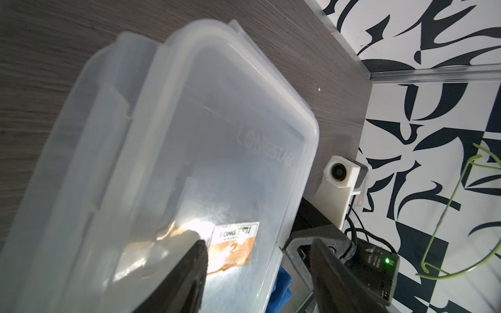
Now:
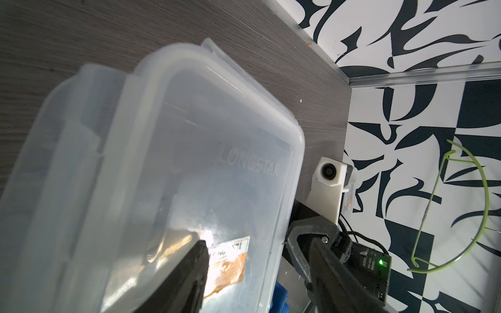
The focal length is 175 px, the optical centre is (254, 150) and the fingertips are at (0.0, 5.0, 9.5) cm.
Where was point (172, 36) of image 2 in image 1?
[200, 8]
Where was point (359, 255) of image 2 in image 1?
[365, 252]
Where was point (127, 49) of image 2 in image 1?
[159, 16]
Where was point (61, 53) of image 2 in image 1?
[101, 13]
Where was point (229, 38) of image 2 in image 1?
[254, 16]
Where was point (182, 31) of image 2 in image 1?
[209, 4]
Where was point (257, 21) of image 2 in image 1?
[282, 1]
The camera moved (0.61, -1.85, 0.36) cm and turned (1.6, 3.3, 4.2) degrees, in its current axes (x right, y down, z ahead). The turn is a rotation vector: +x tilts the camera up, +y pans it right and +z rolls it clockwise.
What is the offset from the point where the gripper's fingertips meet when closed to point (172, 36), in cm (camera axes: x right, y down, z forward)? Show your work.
Match in image 1: (200, 8)
Lens distortion: small
Corrected for the turn = (200, 8) rotated by (-1.6, -3.3, -4.2) degrees = (180, 18)
Parallax in y = 18 − 36 = -18 px
Pixels from centre = 18 − 150 = -132 px
Depth = (focal length × move down − pixels from centre × move ahead) / parallax = (175 × (-1.85) − (-132) × 0.36) / (-18) = (-323.75 − (-47.52)) / (-18) = -276.23 / (-18) = 15.3 cm
Right of the camera ≈ -7.2 cm
Down from the camera ≈ -9.3 cm
Offset = (right, down, depth) − fingertips = (-7.2, -9.3, 15.3) − (0.0, 5.0, 9.5) = (-7.2, -14.3, 5.8) cm
Between the fingers? no
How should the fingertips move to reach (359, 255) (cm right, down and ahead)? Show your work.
Match in image 1: (365, 252)
Lens distortion: small
Corrected for the turn = (365, 252) rotated by (-1.6, -3.3, -4.2) degrees = (360, 247)
Parallax in y = 247 − 255 = -8 px, too small to triangulate
Depth by eye ≈ 23.4 cm
Right of the camera ≈ 14.0 cm
Down from the camera ≈ 13.1 cm
Offset = (right, down, depth) − fingertips = (14.0, 13.1, 23.4) − (0.0, 5.0, 9.5) = (14.0, 8.1, 13.9) cm
Between the fingers? no
